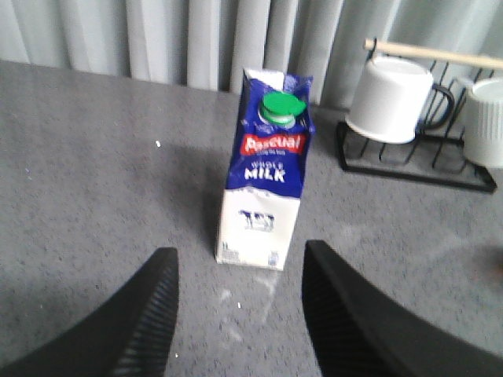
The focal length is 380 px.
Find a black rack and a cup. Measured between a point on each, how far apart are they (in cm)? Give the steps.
Black rack: pixel (432, 160), depth: about 62.1 cm
Cup: pixel (394, 88), depth: about 47.7 cm
Offset across the image: about 14.3 cm
Depth offset = 62.1 - 47.7 = 14.4 cm
Straight-line distance = sqrt(offset across the image^2 + depth offset^2) = sqrt(14.3^2 + 14.4^2) = 20.3 cm
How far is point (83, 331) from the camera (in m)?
0.07
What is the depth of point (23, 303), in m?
0.36
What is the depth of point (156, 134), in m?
0.60
